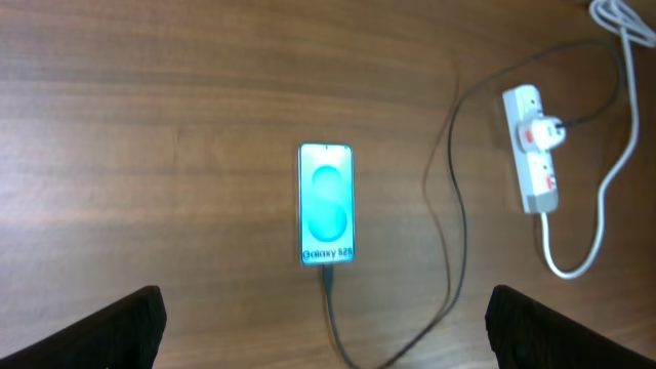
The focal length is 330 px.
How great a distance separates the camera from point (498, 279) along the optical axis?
1.689 ft

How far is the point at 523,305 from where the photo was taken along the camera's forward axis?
80 mm

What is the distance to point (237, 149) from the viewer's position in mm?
383

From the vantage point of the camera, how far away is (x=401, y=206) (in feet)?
1.499

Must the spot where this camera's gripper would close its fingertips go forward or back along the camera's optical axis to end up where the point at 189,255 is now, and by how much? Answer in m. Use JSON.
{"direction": "forward", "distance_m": 0.261}

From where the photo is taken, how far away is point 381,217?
1.460ft

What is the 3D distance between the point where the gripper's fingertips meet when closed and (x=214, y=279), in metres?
0.305

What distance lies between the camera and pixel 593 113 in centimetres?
63.1

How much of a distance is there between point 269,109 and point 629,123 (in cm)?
73.9

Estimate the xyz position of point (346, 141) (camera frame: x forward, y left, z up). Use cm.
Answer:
(43.4, -2.3, 5.6)

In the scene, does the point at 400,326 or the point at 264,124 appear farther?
the point at 400,326

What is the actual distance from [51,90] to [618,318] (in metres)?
0.933

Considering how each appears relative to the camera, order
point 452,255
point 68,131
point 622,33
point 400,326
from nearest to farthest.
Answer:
1. point 68,131
2. point 400,326
3. point 452,255
4. point 622,33

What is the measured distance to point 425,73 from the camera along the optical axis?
488 millimetres

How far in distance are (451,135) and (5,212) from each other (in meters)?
0.529

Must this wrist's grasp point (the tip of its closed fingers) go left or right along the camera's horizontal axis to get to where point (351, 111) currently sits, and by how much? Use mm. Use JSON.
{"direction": "right", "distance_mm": 30}

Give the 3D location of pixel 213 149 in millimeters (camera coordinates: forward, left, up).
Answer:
(373, 130, 40)

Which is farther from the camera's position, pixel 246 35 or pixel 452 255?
pixel 452 255

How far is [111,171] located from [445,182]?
42.1cm

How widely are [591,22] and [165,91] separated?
78.5cm

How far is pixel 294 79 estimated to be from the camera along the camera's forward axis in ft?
1.358

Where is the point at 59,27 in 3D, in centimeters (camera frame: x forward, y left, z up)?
(32.8, 26.8, 15.7)

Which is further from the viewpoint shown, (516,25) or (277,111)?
(516,25)

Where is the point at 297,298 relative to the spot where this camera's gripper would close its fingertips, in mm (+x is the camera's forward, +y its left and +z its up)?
(301, 36, -102)

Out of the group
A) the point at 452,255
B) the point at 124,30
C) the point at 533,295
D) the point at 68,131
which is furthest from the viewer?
the point at 533,295

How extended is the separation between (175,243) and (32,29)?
249 millimetres

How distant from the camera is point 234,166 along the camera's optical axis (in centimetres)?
38.0
